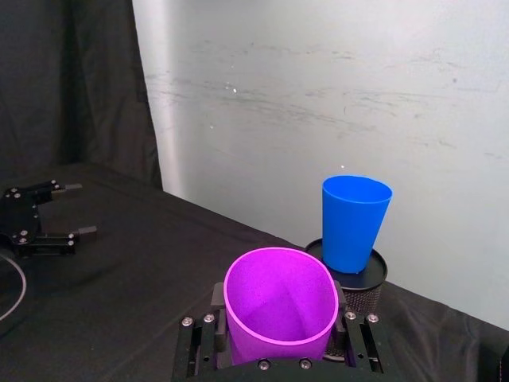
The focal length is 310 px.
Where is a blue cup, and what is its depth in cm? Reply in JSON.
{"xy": [354, 216], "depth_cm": 27.0}
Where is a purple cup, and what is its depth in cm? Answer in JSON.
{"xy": [280, 292], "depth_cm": 17.0}
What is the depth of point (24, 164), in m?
0.741
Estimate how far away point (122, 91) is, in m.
0.876
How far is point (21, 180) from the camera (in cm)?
71.6
